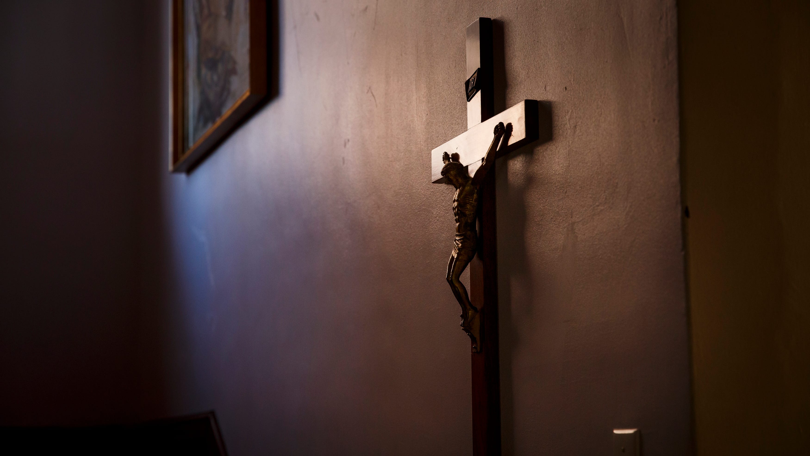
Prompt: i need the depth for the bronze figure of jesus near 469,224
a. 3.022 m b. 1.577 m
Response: b

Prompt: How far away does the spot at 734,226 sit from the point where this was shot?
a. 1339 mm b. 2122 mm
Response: a

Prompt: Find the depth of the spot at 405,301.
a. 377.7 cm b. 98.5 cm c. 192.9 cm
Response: c

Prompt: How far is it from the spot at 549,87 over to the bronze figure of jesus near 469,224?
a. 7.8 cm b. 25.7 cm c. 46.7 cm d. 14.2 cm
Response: b

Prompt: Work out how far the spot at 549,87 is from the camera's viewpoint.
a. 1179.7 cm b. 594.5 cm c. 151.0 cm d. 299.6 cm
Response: c

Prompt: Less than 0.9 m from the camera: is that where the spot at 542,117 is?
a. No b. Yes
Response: a

